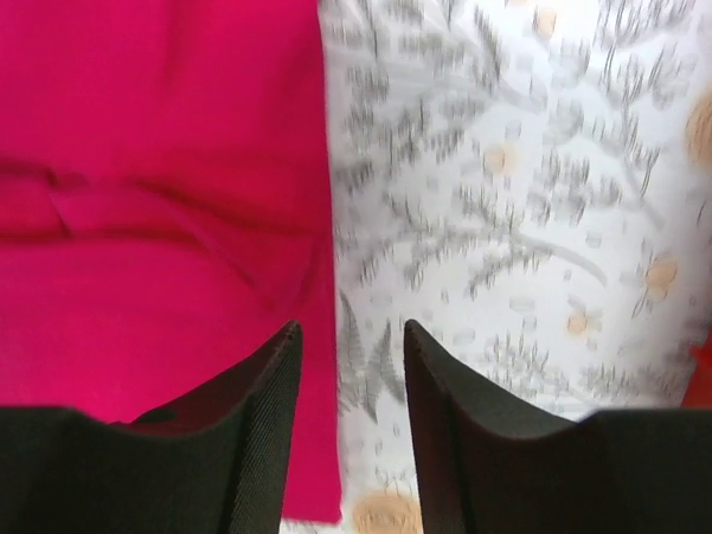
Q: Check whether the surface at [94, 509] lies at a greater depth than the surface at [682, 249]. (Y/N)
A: N
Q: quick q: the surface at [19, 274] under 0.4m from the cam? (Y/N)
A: Y
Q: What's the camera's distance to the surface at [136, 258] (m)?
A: 0.216m
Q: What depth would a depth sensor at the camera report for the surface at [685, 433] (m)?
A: 0.033m
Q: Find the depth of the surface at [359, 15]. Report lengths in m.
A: 0.185m
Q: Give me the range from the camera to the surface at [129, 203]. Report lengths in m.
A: 0.211m
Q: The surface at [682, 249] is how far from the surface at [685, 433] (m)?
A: 0.212m
